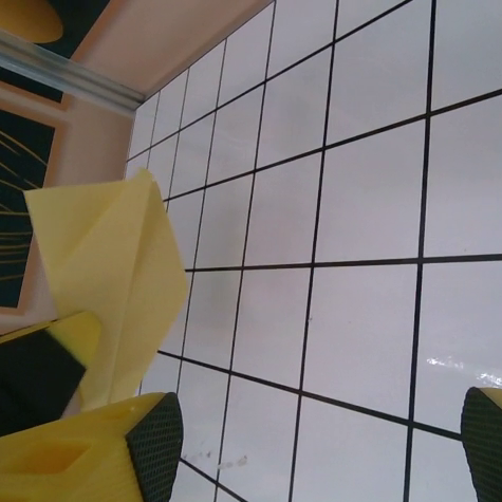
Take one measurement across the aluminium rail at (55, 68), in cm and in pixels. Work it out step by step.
True size ≈ 5.4 cm
Opposite edges: (48, 86), (61, 56)
Size in the image = √((61 - 48)² + (86 - 56)²) = 33 px
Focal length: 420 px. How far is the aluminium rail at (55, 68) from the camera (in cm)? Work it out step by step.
Depth = focal length × true size / size in the image = 420 × 5.4 / 33 = 68.7 cm
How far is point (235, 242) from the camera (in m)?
0.43
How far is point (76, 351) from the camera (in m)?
0.25
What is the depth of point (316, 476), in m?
0.30
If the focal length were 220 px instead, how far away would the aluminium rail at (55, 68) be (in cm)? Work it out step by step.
Depth = focal length × true size / size in the image = 220 × 5.4 / 33 = 36.0 cm
